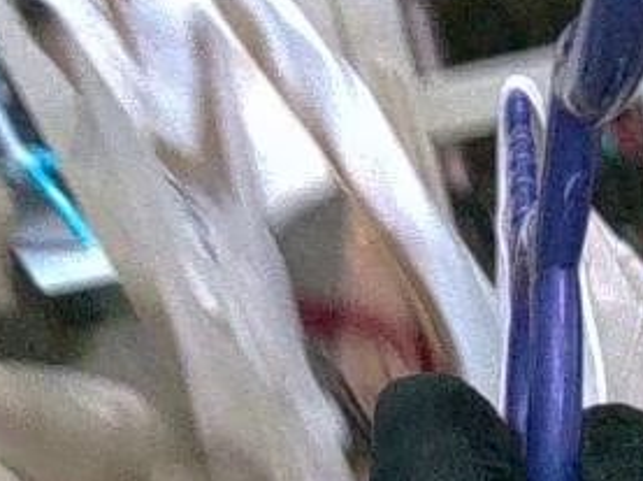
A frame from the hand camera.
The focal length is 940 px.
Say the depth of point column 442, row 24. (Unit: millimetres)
1049 mm
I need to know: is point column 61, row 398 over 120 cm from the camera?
No
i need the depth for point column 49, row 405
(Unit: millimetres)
624 mm
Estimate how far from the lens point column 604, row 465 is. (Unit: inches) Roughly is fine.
3 in
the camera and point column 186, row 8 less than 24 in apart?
Yes
